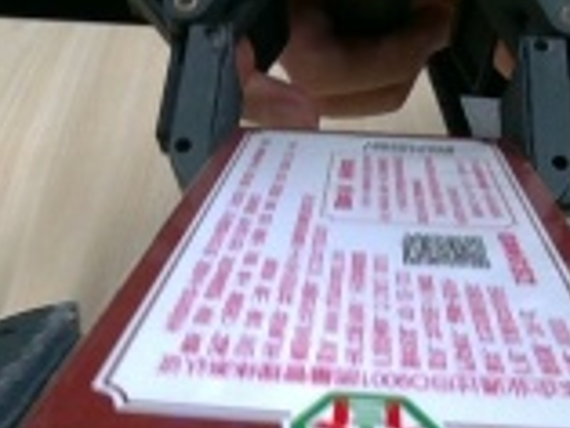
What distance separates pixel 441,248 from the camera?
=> 3.7 inches
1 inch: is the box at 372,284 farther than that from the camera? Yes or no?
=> yes
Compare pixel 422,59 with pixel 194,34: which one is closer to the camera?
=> pixel 194,34
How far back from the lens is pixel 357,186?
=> 4.7 inches
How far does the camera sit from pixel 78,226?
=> 13.0 inches
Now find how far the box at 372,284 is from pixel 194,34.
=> 3.7 inches
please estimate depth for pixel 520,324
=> 3.1 inches
